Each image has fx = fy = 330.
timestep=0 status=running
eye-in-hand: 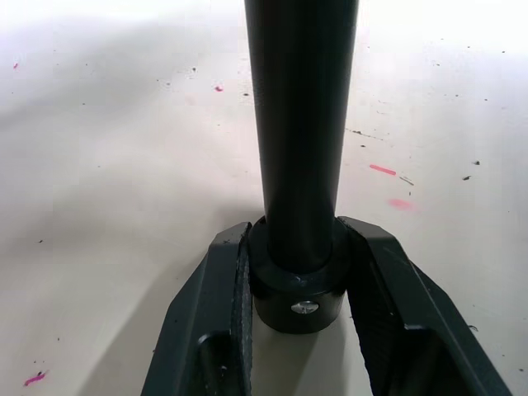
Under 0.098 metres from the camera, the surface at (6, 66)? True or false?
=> False
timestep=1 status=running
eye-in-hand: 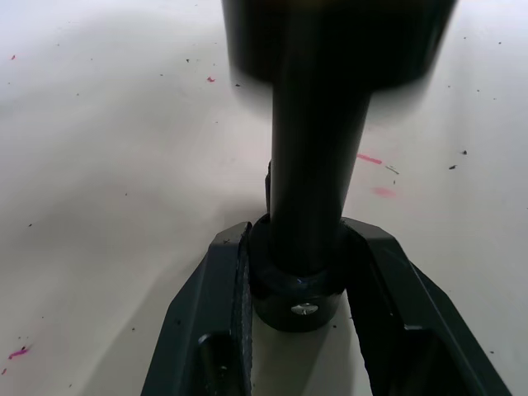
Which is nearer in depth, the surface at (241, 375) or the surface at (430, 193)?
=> The surface at (241, 375)
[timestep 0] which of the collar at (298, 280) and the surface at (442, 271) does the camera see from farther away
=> The surface at (442, 271)
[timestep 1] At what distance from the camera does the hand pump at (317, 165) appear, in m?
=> Around 0.060 metres
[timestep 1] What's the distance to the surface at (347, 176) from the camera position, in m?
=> Around 0.065 metres
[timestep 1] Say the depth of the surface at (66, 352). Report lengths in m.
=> Around 0.092 metres
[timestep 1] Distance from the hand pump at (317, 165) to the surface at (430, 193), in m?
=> Around 0.090 metres
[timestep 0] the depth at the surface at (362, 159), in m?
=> Around 0.149 metres
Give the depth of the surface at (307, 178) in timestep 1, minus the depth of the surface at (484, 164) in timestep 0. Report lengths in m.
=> -0.085 metres
